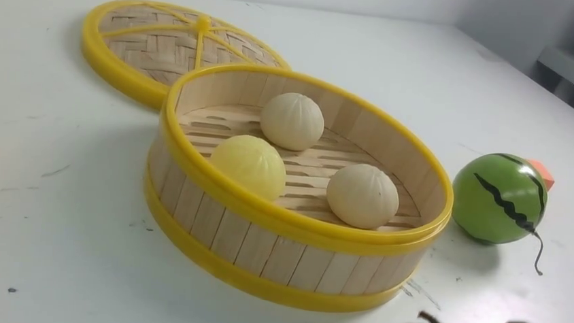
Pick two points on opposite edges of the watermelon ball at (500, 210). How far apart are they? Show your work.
True size ≈ 7.3 cm
Edge pixels: (500, 154), (500, 243)
Apparent size = 243 − 154 = 89 px
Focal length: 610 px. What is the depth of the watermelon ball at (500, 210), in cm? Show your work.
Distance = focal length × true size / apparent size = 610 × 7.3 / 89 = 50.0 cm
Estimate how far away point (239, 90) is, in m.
0.52
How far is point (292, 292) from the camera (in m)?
0.39
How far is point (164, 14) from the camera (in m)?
0.64
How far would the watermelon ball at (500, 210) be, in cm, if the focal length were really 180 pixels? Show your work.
Distance = focal length × true size / apparent size = 180 × 7.3 / 89 = 14.8 cm
